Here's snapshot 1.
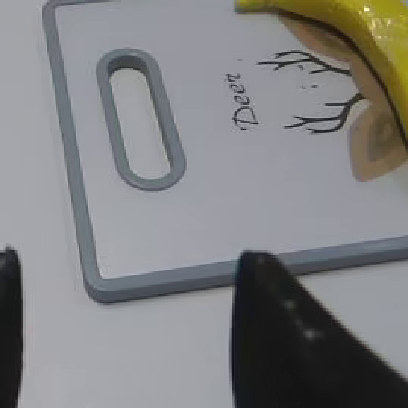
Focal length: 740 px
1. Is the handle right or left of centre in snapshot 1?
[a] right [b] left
b
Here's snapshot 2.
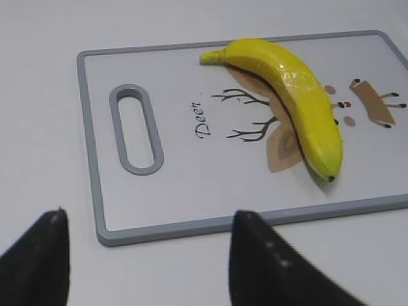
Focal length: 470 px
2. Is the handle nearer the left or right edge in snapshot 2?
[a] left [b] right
a
